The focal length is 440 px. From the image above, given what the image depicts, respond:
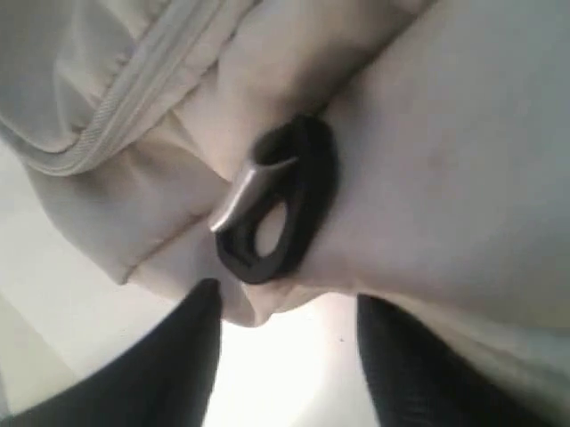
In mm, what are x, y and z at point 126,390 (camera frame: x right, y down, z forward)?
(-31, 39, 87)

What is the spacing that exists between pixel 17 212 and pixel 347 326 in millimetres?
425

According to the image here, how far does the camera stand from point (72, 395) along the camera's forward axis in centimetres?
6.8

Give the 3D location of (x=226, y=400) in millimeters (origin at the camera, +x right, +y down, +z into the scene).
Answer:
(-55, 199, 424)

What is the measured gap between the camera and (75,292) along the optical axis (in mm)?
495

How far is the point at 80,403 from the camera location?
72mm

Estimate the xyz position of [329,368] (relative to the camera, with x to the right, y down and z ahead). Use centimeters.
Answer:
(3.3, 12.6, 31.7)

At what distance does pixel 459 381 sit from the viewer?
8.6 cm

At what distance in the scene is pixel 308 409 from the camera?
348mm

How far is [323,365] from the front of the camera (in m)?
0.321

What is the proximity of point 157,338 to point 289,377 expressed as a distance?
0.913ft

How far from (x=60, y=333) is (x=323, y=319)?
348mm

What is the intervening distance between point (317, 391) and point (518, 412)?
29.0 centimetres

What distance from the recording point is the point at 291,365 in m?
0.345

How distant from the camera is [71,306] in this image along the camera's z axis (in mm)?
497

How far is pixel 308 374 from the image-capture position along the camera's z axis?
33.5 centimetres
